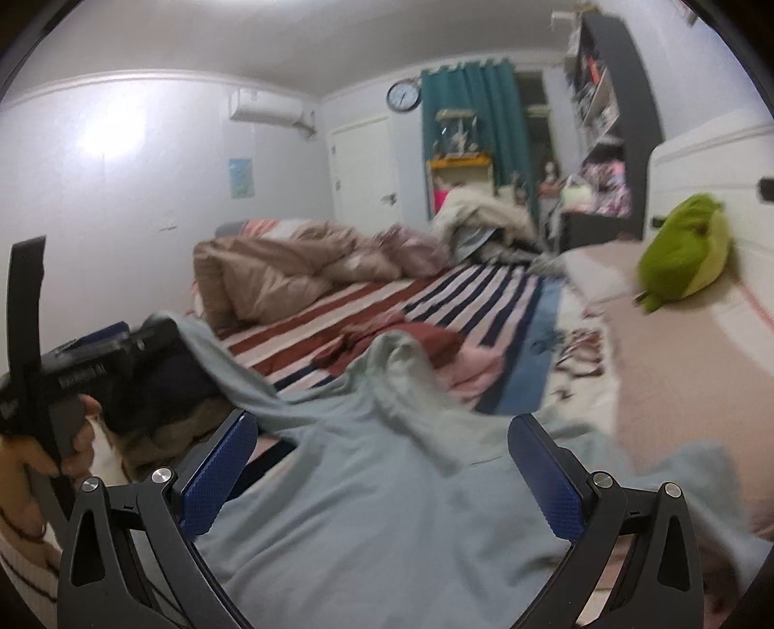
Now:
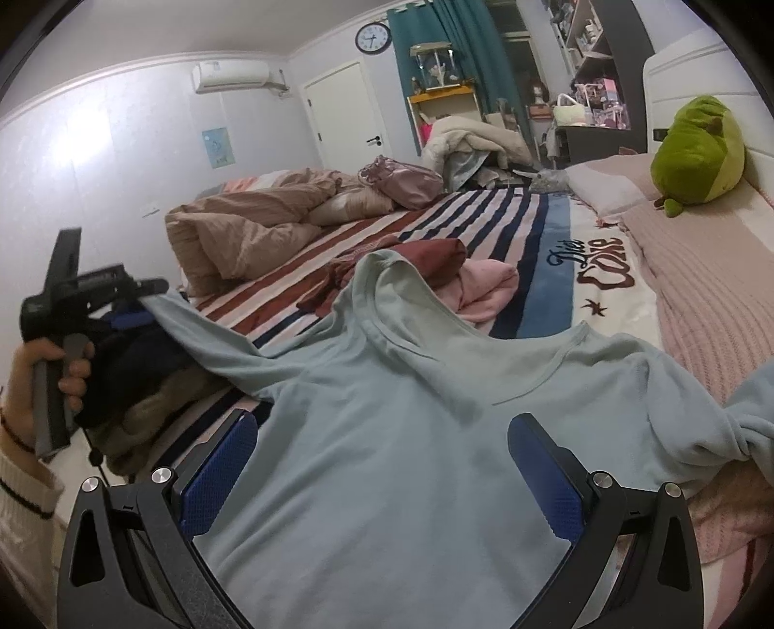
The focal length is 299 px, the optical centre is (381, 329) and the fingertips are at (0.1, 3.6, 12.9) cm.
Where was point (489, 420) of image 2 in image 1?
[467, 474]
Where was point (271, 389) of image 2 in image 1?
[292, 431]
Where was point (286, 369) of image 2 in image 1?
[304, 417]
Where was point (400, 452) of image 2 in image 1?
[397, 490]
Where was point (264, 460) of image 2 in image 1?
[286, 487]
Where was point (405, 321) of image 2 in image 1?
[408, 393]
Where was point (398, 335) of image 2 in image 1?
[401, 403]
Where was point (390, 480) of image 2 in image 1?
[389, 508]
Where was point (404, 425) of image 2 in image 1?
[401, 471]
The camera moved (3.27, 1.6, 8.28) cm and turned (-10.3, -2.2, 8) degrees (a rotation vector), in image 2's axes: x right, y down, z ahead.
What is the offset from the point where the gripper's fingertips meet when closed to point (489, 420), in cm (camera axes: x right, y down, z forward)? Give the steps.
In image 1: (467, 474)
Lens distortion: too large to triangulate
Depth by eye ~ 19.8 cm
Right of the camera ~ 7.8 cm
Down from the camera ~ 6.6 cm
From the fingertips = (right, down, depth) - fingertips = (7.8, 6.6, 19.8) - (0.1, 3.6, 12.9) = (7.7, 3.0, 6.9) cm
Between the fingers? no
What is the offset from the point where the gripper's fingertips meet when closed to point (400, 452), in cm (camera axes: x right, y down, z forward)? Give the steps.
In image 1: (397, 490)
Lens distortion: too large to triangulate
Depth by eye ~ 20.8 cm
Right of the camera ~ 1.4 cm
Down from the camera ~ 9.2 cm
From the fingertips = (right, down, depth) - fingertips = (1.4, 9.2, 20.8) - (0.1, 3.6, 12.9) = (1.3, 5.6, 7.9) cm
Between the fingers? no
